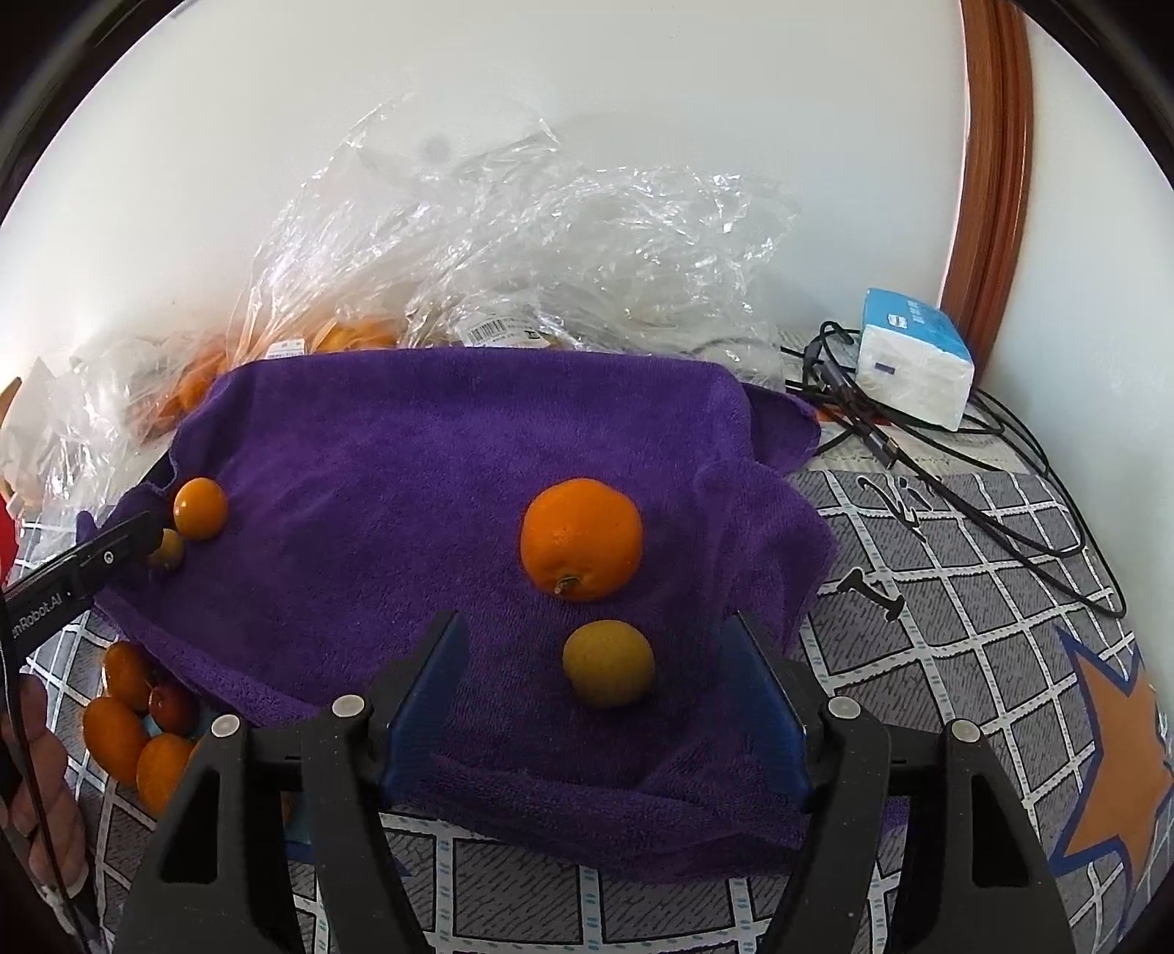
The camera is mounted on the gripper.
Input: Hooking the purple towel located at <381, 481> and towing it leftward across the picture would take it which way, toward the centre or away from the centre?
Output: Away from the centre.
Input: Would tapping the purple towel located at <381, 481> from the right move it closer to the middle of the image?
Output: No.
